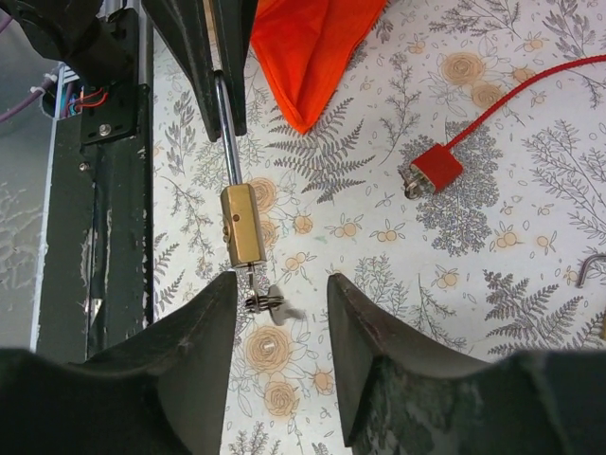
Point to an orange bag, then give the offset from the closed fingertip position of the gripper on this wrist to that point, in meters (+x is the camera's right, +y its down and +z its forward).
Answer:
[306, 47], offset (0.011, -0.212, 0.290)

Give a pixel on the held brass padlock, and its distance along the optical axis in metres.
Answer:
(241, 227), 0.132 metres

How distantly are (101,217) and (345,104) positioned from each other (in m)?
0.284

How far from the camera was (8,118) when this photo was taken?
51.5 centimetres

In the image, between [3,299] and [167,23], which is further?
[3,299]

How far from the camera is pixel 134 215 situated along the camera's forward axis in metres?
0.425

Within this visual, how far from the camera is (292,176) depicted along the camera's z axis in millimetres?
405

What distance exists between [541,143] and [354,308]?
0.342 metres

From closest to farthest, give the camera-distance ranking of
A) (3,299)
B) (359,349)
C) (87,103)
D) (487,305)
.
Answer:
(359,349) → (487,305) → (3,299) → (87,103)

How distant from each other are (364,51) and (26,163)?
1.373ft

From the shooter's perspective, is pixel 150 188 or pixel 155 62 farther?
pixel 155 62

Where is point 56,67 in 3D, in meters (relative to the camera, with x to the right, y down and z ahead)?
(-0.330, -0.214, 0.531)

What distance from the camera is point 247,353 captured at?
354 millimetres

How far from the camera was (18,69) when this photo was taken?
545mm

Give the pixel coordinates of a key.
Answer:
[260,300]

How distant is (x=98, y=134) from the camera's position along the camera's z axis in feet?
1.525

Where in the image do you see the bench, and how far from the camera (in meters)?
[542,246], 0.339 meters

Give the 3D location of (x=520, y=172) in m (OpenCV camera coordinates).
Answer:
(0.189, -0.048, 0.364)

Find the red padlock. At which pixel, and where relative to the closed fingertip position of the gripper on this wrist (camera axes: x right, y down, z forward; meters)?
(436, 169), offset (0.123, -0.070, 0.210)

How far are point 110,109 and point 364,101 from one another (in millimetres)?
294

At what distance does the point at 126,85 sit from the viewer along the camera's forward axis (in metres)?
0.481

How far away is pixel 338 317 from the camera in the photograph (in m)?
0.115
